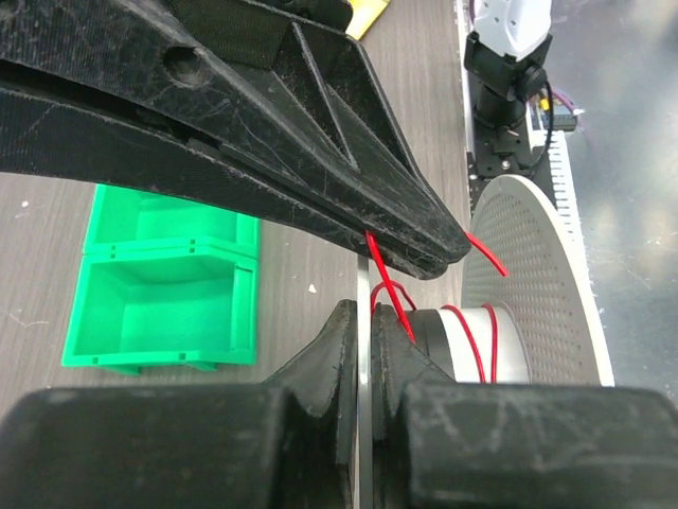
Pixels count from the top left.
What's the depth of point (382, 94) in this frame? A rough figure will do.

The camera sees point (382, 94) at a depth of 0.14 meters.

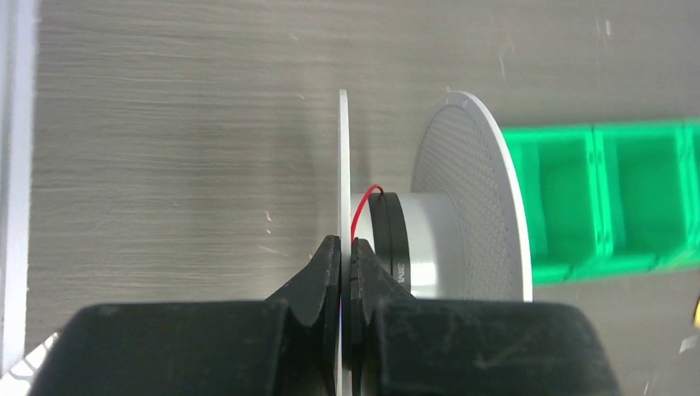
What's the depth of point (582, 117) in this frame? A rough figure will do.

The camera sees point (582, 117) at a depth of 0.48 meters.

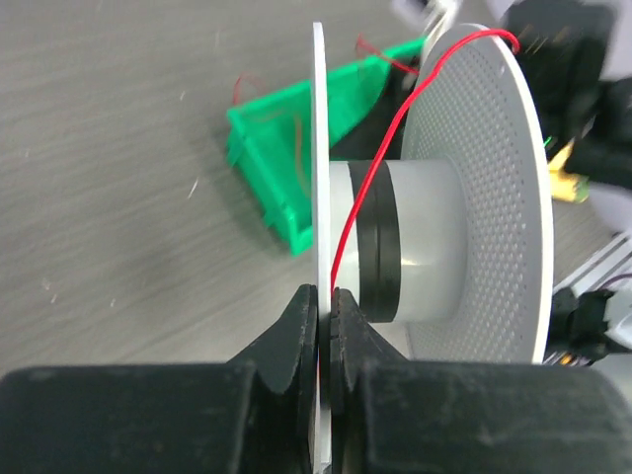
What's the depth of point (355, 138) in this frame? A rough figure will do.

The camera sees point (355, 138) at a depth of 0.40 meters.

